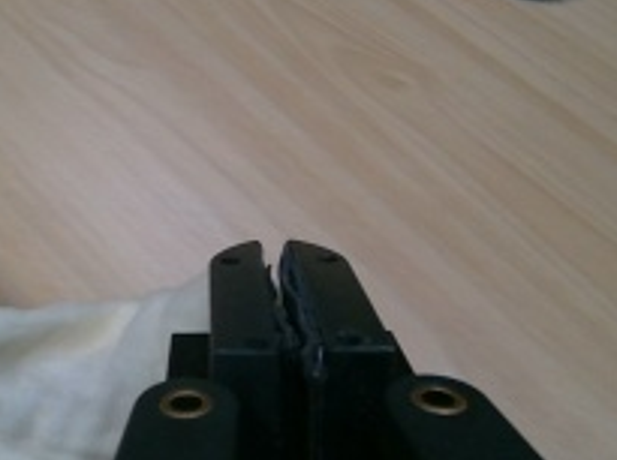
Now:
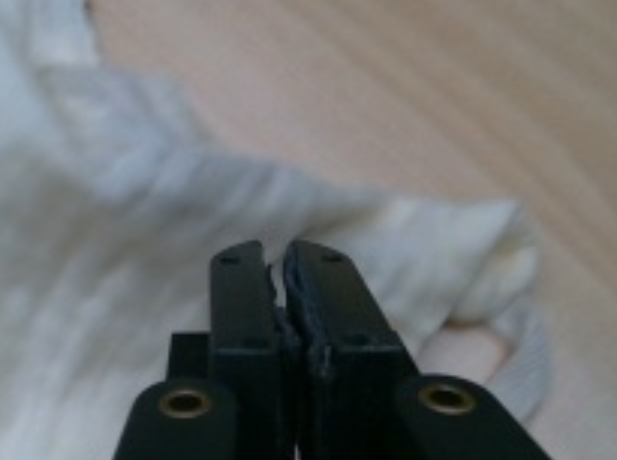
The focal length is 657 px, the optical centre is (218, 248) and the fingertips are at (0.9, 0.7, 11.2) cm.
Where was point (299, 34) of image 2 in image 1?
[183, 205]
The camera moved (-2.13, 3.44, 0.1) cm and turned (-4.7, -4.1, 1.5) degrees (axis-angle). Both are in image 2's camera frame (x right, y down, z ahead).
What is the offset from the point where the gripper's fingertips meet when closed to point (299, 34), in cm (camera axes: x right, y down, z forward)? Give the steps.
Match in image 1: (183, 205)
Lens distortion: small
With the camera's turn undone = (183, 205) rotated by (4.7, 4.1, -1.5) degrees = (228, 151)
Disparity in y = 151 - 34 = 117 px
Pixels from centre = 151 - 248 = -97 px
Depth = (focal length × move down - pixels from centre × move ahead) / disparity = (657 × 3.44 - (-97) × 0.1) / 117 = (2260.08 - (-9.7)) / 117 = 2269.78 / 117 = 19.4 cm
Right of the camera = (x - centre x) × depth / focal length = (299 - 218) × 19.4 / 657 = 2.4 cm
Down from the camera = (y - centre y) × depth / focal length = (34 - 248) × 19.4 / 657 = -6.3 cm
Offset = (right, down, depth) - fingertips = (2.4, -6.3, 19.4) - (0.9, 0.7, 11.2) = (1.5, -7.0, 8.2) cm
Between the fingers? no
